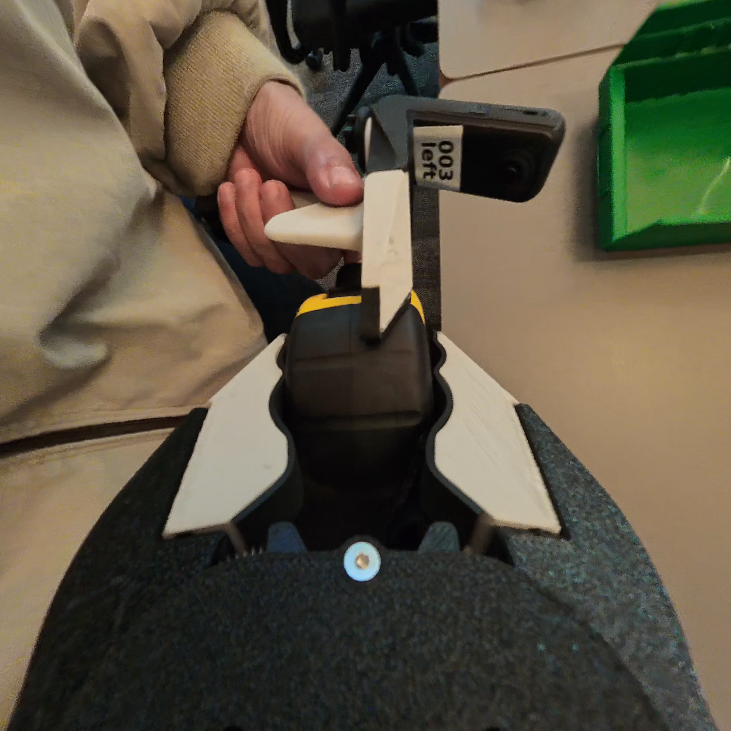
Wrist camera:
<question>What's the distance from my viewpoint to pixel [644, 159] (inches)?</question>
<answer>It's about 14.9 inches away.</answer>
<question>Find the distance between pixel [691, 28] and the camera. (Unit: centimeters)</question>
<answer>About 30.6 centimeters.</answer>
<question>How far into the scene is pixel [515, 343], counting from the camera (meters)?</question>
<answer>Close to 0.411 meters.</answer>
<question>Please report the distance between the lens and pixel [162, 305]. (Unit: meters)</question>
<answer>I'd say 0.182 meters.</answer>
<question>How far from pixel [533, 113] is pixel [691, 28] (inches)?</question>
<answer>Roughly 13.1 inches.</answer>
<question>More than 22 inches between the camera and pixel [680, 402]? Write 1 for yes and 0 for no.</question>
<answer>0</answer>
